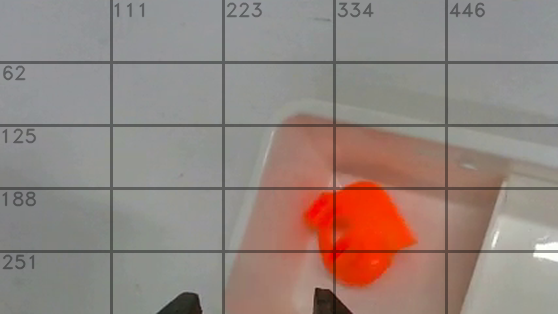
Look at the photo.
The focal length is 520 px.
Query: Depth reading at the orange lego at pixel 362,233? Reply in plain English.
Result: The camera is 23 centimeters from the orange lego at pixel 362,233.
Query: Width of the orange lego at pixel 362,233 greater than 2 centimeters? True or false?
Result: true
